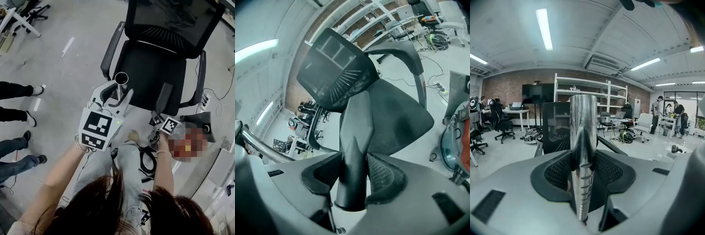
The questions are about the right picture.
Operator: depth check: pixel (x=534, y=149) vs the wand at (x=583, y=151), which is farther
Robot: pixel (x=534, y=149)
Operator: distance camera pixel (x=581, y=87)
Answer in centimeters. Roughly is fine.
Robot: about 311 cm
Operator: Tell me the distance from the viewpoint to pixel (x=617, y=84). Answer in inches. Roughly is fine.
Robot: about 147 in
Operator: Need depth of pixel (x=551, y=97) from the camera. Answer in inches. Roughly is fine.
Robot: about 94 in
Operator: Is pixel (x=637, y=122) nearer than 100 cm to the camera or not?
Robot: no
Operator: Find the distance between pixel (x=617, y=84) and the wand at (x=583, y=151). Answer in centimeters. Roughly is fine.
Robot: about 453 cm
